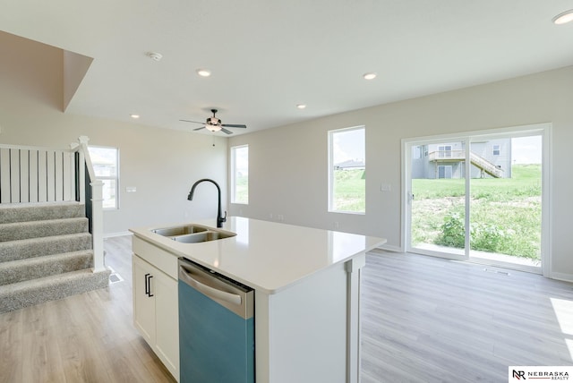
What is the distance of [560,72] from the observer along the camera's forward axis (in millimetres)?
3242

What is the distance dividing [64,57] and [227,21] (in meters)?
4.90

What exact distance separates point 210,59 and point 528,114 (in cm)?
413

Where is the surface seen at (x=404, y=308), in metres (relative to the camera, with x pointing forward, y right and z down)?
(2.55, 1.15, 1.14)

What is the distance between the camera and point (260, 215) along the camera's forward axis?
708cm

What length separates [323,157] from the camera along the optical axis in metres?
5.67

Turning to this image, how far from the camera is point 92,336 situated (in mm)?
2121

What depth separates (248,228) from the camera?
210cm

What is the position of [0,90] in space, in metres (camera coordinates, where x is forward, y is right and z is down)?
(4.63, -5.08, -1.79)

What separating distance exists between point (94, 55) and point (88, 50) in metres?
0.09

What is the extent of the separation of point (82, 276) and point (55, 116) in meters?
3.95

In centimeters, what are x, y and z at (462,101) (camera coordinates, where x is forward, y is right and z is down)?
(394, 266, -136)

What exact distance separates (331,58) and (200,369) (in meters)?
3.07

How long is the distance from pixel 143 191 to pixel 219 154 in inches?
92.3

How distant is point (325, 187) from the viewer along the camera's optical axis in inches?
223

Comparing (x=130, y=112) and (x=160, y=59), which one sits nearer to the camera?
(x=160, y=59)

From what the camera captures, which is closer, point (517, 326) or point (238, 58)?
point (517, 326)

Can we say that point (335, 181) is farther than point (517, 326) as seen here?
Yes

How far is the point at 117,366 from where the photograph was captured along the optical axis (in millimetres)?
1784

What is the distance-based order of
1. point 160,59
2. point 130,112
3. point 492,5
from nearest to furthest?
point 492,5 < point 160,59 < point 130,112

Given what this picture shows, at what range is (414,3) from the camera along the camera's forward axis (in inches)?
80.6

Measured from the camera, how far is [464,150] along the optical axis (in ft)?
13.3

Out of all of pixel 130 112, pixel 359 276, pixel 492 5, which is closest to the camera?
pixel 359 276
